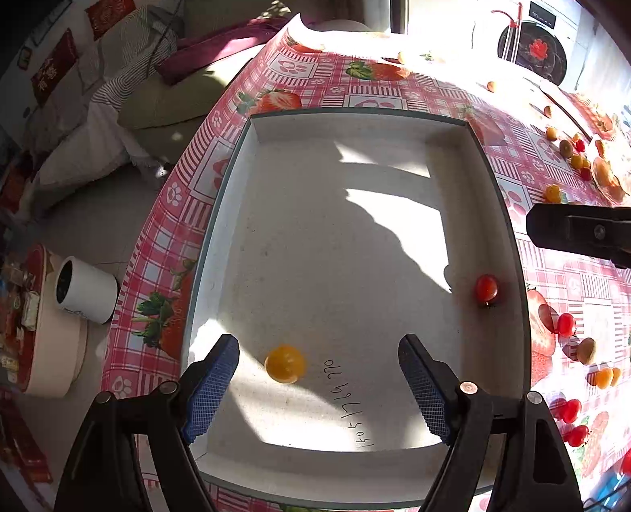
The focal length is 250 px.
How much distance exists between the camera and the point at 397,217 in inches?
7.13

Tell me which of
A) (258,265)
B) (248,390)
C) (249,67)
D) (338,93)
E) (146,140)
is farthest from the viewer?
(146,140)

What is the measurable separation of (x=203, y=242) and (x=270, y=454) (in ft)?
0.488

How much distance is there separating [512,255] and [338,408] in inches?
5.98

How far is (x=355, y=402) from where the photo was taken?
13.2cm

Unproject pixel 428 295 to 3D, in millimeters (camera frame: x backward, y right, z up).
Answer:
(-154, 76, -26)

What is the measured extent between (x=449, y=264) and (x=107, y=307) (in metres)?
1.182

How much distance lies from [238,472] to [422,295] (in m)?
0.178

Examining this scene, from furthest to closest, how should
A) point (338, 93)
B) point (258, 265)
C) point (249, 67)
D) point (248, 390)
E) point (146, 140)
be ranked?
point (146, 140) → point (338, 93) → point (249, 67) → point (258, 265) → point (248, 390)

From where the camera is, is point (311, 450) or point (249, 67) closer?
point (311, 450)

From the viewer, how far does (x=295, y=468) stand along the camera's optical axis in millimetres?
117

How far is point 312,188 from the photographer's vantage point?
0.201 meters

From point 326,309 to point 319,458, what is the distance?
102 mm

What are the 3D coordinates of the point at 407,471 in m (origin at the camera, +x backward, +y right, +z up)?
(-0.107, 0.059, -0.138)

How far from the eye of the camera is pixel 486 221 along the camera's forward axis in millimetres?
163

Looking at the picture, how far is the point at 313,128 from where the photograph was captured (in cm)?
21.6

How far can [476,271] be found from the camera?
15.6 cm

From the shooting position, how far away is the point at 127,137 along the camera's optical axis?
78.7 centimetres

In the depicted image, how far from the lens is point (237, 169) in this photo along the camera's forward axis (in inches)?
7.57

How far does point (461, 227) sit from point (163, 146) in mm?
1059

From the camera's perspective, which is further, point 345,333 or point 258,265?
point 258,265

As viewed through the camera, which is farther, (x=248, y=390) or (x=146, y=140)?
(x=146, y=140)

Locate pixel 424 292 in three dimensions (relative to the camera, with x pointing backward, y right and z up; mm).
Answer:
(-155, 74, -24)
